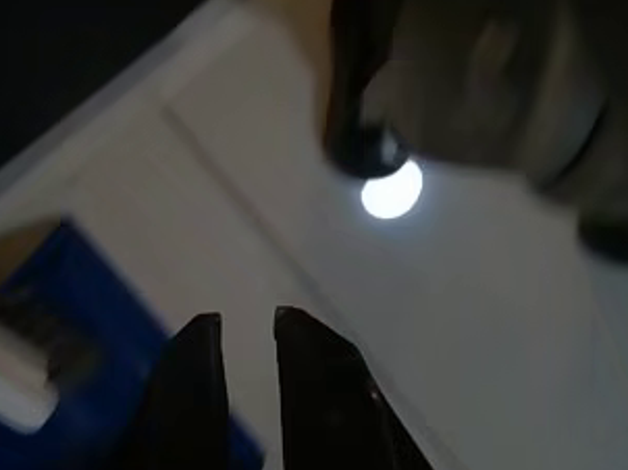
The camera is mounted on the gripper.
(1) depth from camera for the point at x=117, y=127
A rough figure will do.
Solution: Approx. 59 centimeters.
(2) Say the depth of the point at x=317, y=19. A rough figure will do.
Solution: Approx. 60 centimeters.
(3) Range to the point at x=271, y=50? A rough figure will do.
Solution: Approx. 60 centimeters.
(4) The point at x=34, y=335 is how far from the camera? A rough figure will do.
Solution: Approx. 56 centimeters.
(5) Depth comparison between the point at x=138, y=109 and the point at x=132, y=452: which is farther?
Solution: The point at x=138, y=109.
(6) the depth at the point at x=30, y=256? A rough figure will do.
Solution: Approx. 58 centimeters.
